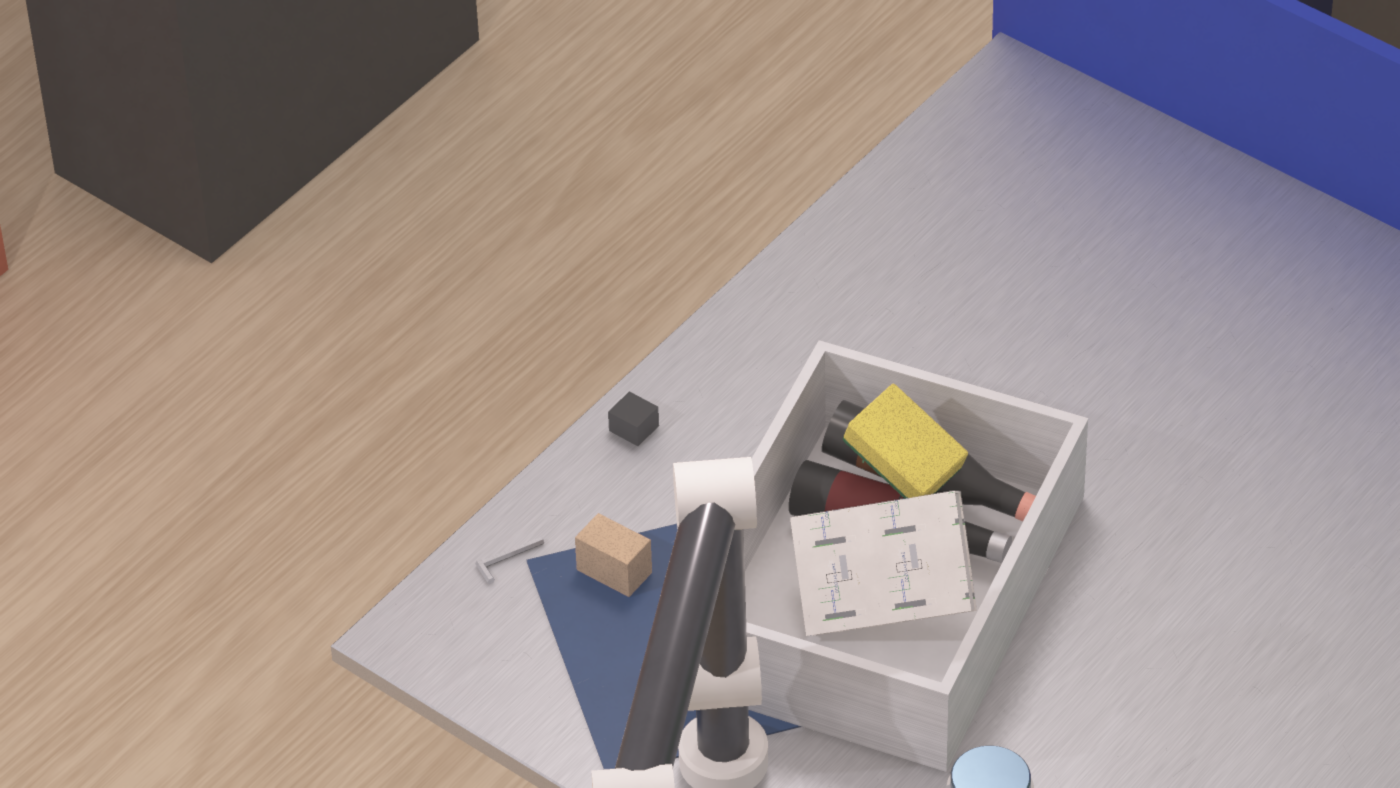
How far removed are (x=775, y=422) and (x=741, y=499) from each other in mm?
461

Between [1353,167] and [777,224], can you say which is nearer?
[1353,167]

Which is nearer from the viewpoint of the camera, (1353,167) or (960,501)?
(960,501)

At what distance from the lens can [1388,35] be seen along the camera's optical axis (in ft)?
18.42

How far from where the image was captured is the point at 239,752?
5.51 m

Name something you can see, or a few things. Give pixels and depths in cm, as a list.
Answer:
- block [633, 418]: 499.6 cm
- box [613, 554]: 483.0 cm

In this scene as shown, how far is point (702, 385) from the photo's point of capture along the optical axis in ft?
16.63

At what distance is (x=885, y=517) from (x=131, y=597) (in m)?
1.26

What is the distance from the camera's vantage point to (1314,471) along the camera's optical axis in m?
4.96

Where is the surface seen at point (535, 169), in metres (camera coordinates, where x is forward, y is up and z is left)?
(6.174, 0.294, 0.216)

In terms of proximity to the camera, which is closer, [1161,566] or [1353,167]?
[1161,566]

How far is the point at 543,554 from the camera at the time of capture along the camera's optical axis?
490.6 centimetres

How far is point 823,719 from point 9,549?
1.41 metres

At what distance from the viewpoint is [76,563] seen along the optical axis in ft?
18.75

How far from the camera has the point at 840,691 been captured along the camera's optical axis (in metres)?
4.67

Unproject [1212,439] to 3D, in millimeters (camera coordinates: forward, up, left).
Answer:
(4997, -48, -544)

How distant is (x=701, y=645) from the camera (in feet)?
14.27

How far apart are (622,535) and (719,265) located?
48.83 inches
